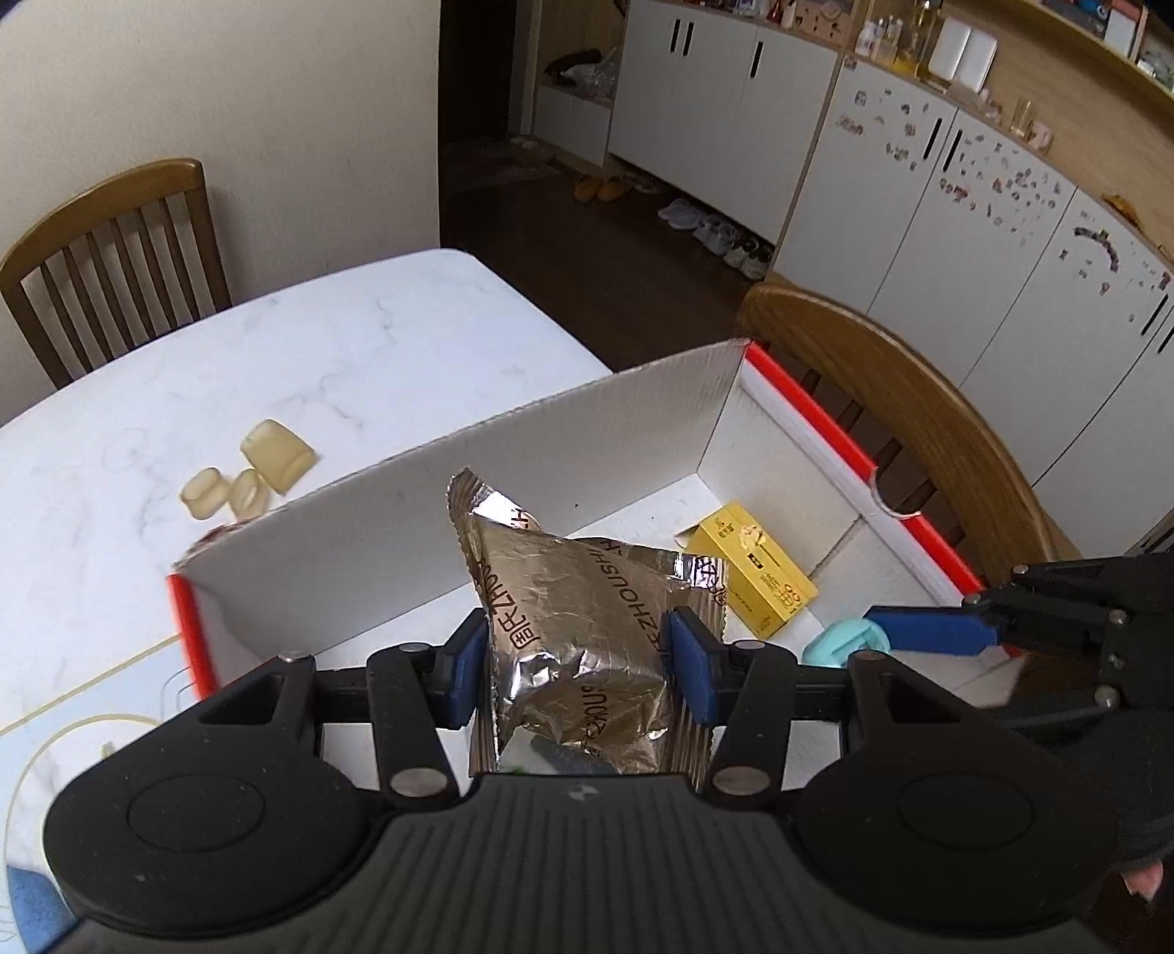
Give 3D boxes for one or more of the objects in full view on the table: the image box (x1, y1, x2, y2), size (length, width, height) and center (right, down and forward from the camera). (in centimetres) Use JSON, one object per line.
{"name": "beige plastic cap", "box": [179, 467, 230, 520], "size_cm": [3.1, 2.3, 1.6], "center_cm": [-23.9, 1.0, 28.4]}

